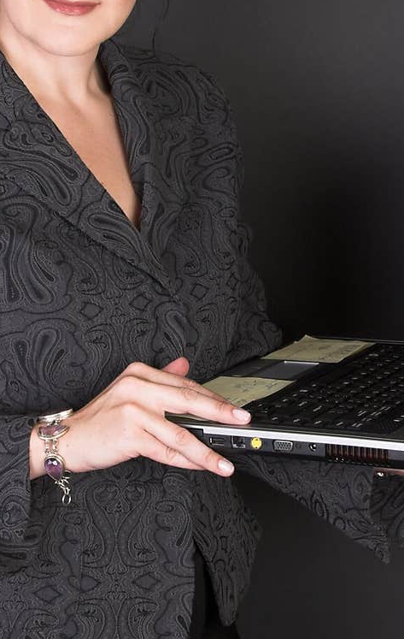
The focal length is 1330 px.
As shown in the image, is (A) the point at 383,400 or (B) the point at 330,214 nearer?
(A) the point at 383,400

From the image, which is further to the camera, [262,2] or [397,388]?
[262,2]

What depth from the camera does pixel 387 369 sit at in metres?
1.72

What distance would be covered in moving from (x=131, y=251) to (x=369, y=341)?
410 millimetres

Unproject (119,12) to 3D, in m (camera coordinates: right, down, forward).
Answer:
(-0.11, -0.41, 1.75)

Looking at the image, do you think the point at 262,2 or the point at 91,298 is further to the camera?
the point at 262,2

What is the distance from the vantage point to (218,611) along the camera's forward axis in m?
1.82

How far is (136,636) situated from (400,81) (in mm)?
1271

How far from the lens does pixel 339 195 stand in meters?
2.57

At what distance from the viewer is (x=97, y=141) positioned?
1871 millimetres

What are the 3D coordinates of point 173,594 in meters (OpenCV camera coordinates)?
(-0.04, 0.35, 1.71)

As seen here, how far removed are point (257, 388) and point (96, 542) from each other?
0.28 m

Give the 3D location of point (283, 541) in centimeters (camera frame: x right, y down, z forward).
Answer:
(17, 45, 274)

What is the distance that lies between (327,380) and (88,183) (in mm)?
390

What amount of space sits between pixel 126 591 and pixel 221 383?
28 centimetres

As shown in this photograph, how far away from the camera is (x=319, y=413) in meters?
1.49

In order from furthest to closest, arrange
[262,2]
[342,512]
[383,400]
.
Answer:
[262,2]
[342,512]
[383,400]

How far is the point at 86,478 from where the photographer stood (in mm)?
1702

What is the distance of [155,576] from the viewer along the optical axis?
5.58ft

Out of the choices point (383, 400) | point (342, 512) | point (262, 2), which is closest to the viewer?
point (383, 400)

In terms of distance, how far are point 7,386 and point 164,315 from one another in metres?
0.22

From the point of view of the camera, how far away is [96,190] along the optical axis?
1.68 meters

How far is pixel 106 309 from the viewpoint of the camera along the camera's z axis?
166 centimetres
